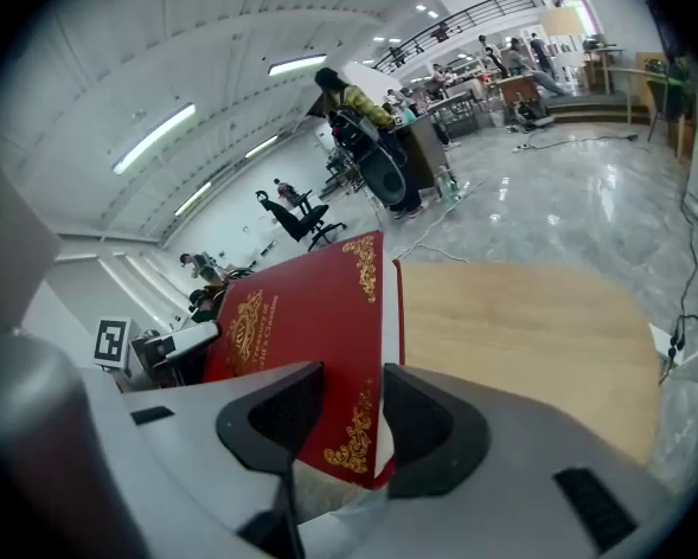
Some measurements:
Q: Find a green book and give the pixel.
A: Can't see any green book.
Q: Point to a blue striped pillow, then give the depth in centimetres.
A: Can't see any blue striped pillow.
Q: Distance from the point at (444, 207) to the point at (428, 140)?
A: 66 cm.
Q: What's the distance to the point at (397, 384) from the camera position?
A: 8 cm.
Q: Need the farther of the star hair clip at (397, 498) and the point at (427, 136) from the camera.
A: Not found.
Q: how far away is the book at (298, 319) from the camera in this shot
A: 13 cm.
